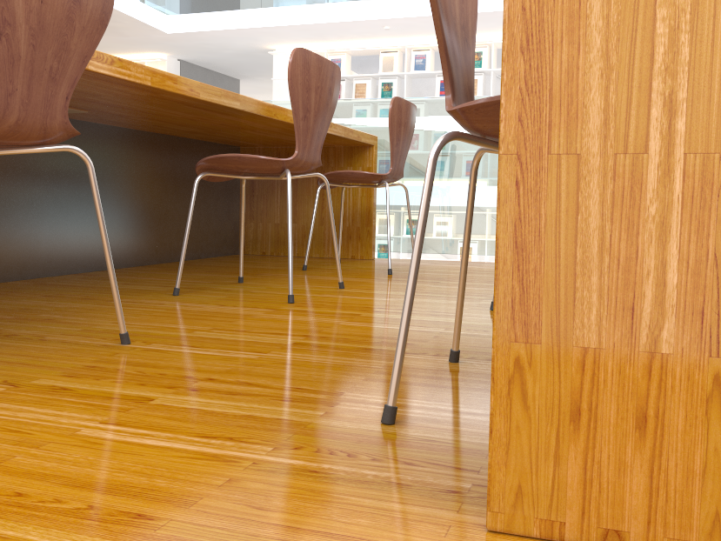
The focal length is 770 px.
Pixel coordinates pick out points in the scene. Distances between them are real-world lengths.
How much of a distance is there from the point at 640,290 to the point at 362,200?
321 cm

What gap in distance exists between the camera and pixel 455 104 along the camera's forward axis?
102 centimetres

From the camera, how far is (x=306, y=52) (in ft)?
6.91

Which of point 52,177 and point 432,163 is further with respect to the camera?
point 52,177

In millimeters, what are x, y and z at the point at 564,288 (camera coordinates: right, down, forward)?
(160, 14, 611)

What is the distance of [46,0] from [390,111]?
1882mm

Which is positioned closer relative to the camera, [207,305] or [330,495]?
[330,495]

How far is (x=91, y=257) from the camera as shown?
2.86m

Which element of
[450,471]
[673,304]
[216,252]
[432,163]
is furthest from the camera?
[216,252]

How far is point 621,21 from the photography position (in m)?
0.58

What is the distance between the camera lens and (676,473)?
0.60 m

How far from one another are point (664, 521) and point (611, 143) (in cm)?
29

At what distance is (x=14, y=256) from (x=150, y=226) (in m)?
0.79

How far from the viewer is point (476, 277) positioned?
117 inches

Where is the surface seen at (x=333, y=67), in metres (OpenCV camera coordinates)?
(-0.08, -0.61, 2.29)

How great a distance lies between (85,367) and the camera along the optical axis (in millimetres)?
1231

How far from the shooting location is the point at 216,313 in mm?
1862

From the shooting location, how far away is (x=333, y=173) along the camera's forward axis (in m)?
3.07

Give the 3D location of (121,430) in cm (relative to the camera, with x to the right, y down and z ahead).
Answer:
(-28, 19, 90)

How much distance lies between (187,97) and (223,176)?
0.33 meters

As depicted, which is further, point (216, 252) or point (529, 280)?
point (216, 252)

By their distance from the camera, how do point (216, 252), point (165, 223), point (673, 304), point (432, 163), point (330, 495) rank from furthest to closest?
point (216, 252)
point (165, 223)
point (432, 163)
point (330, 495)
point (673, 304)

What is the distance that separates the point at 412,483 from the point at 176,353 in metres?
0.72
